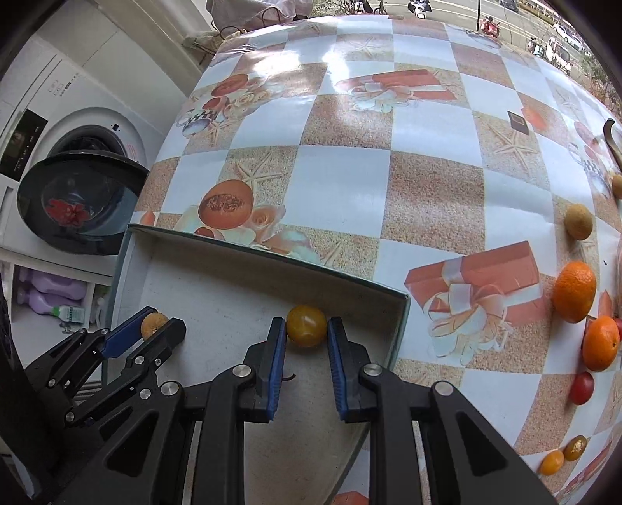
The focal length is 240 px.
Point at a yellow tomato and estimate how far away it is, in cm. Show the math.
Pixel: (306, 326)
Edges: (306, 305), (306, 348)
Size in pixels = 348 − 305 = 43 px
Real size ≈ 2.2 cm
Distance = focal length × real size ÷ size in pixels = 240 × 2.2 ÷ 43 = 12.3 cm
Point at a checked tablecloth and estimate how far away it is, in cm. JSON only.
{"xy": [350, 186], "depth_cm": 14.4}
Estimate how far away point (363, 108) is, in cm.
15.3
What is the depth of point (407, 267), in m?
0.125
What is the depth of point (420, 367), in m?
0.112
